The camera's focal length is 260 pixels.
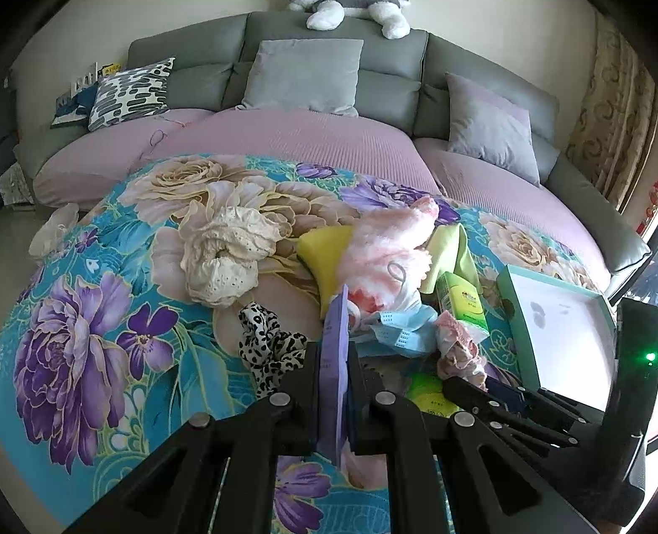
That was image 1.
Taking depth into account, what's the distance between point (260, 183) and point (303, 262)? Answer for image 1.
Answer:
around 17 centimetres
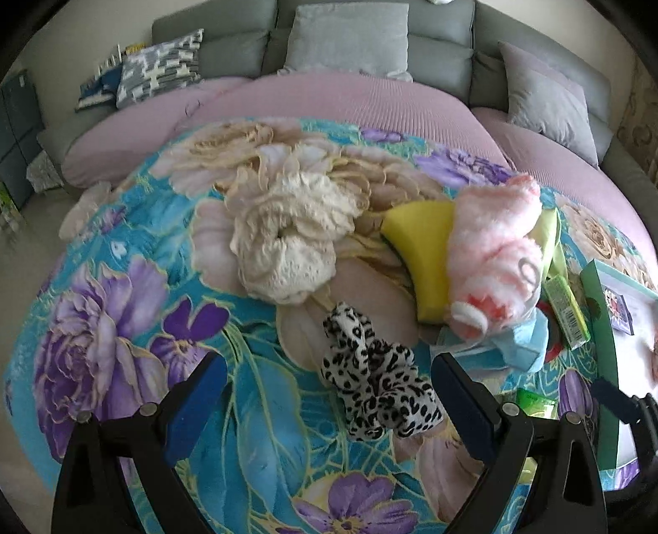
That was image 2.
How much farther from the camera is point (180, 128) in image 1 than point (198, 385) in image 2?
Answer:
54 centimetres
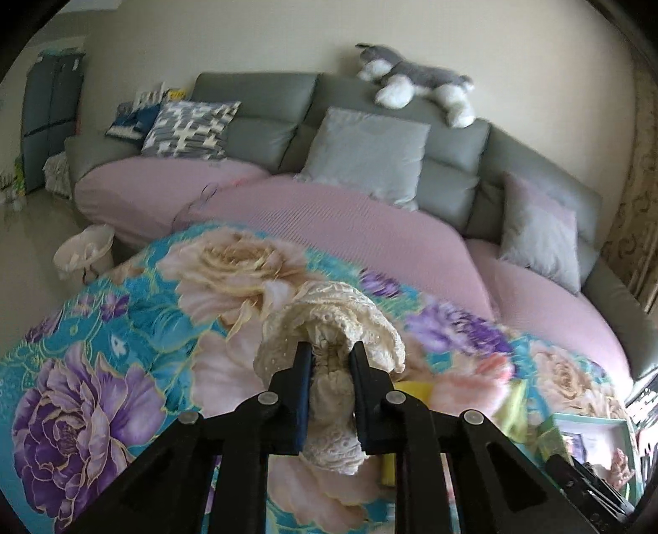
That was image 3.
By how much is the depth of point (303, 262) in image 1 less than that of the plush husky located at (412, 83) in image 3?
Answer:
61 centimetres
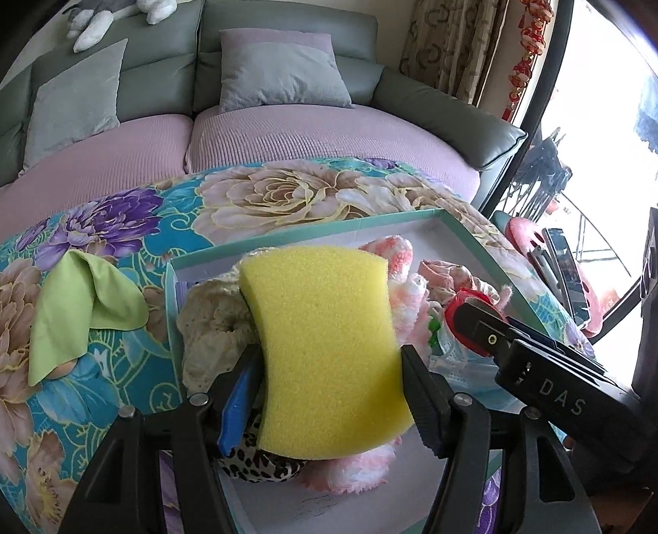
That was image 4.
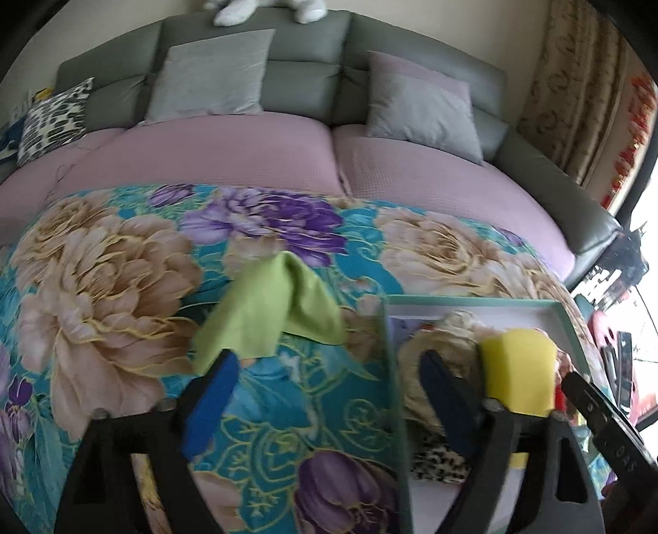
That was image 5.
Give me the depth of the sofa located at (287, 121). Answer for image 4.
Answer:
around 52 centimetres
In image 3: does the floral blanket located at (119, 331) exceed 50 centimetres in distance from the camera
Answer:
no
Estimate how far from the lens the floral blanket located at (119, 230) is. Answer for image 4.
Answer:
around 22 centimetres
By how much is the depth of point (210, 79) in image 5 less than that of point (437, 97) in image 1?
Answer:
23 centimetres
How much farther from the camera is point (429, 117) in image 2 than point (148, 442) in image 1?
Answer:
31 centimetres
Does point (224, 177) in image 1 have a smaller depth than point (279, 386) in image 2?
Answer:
no
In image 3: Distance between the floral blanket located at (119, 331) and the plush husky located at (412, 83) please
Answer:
around 125 centimetres
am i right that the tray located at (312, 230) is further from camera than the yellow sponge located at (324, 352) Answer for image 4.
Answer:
yes
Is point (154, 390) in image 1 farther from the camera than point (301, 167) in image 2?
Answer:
no
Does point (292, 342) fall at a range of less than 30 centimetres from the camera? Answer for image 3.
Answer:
yes
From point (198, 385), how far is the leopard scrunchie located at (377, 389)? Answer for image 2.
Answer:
around 8 centimetres
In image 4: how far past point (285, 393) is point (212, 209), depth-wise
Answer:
around 17 centimetres
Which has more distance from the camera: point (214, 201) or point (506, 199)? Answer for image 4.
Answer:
point (506, 199)
